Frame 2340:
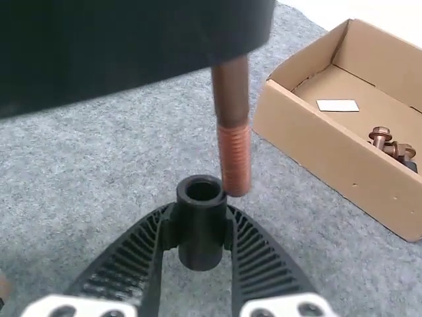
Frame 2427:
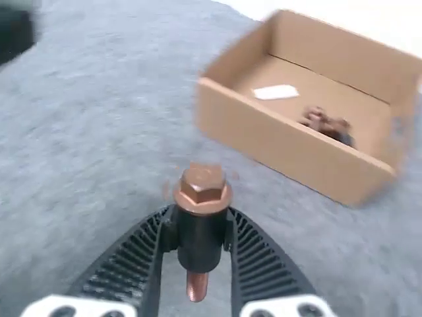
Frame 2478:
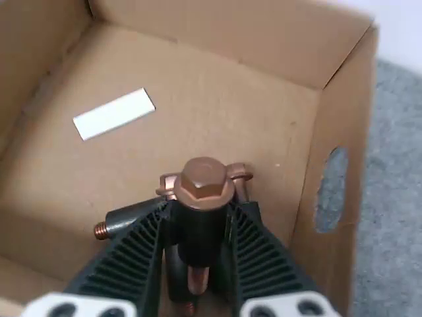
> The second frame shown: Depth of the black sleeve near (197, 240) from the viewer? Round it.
0.12 m
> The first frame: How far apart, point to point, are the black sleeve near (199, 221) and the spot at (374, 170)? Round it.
0.19 m
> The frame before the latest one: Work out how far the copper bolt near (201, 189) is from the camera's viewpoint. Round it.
0.11 m
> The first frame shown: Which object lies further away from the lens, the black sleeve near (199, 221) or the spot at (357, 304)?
the spot at (357, 304)
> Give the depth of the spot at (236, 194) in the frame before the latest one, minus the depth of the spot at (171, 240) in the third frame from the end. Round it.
0.17 m
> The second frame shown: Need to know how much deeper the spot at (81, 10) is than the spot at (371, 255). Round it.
0.18 m
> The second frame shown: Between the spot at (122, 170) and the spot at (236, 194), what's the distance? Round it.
0.11 m
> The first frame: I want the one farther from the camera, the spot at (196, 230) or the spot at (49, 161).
the spot at (49, 161)
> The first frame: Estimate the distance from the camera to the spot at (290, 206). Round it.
0.28 m
